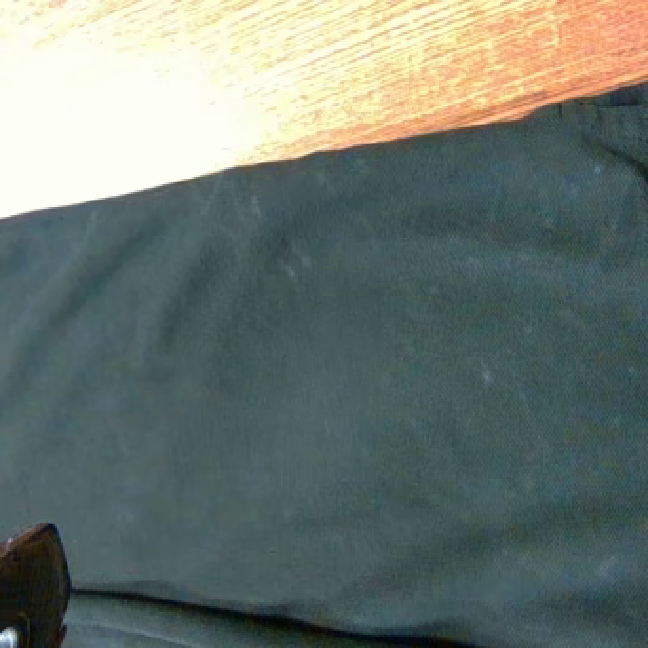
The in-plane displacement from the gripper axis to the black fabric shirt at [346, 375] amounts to 1 cm to the left and 3 cm down.
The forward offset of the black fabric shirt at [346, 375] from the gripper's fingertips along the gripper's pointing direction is 12 cm.
